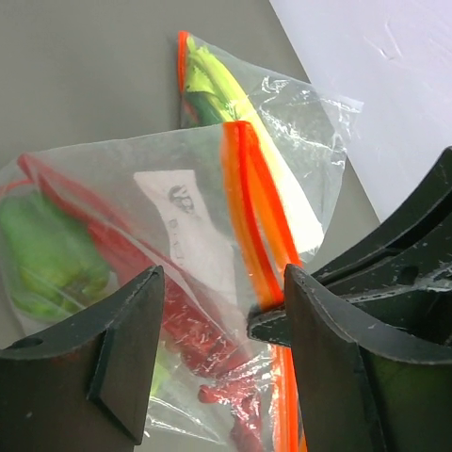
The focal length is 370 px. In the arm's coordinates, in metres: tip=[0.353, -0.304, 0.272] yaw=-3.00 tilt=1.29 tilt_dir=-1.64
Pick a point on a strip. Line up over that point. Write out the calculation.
Strip: at (250, 207)
Going straight down, the gripper lands at: (171, 289)
Gap right in the picture ≈ 0.009 m
Gap up in the picture ≈ 0.029 m
Picture right, in the arm's axes = (cos(yaw), sin(yaw)) = (cos(-3.00), sin(-3.00)) = (-0.990, -0.141)
Picture up, in the arm's axes = (-sin(yaw), cos(yaw)) = (0.141, -0.990)
Move = gap right × picture right + gap up × picture up = 0.009 × (-0.990, -0.141) + 0.029 × (0.141, -0.990) = (-0.005, -0.030) m
New position = tip + move = (0.353, -0.304) + (-0.005, -0.030) = (0.348, -0.334) m
Length of the move = √((-0.005)² + (-0.030)²) = 0.030 m
Lined up before moving (within 0.02 m)? 0.030 ≥ 0.02, so no
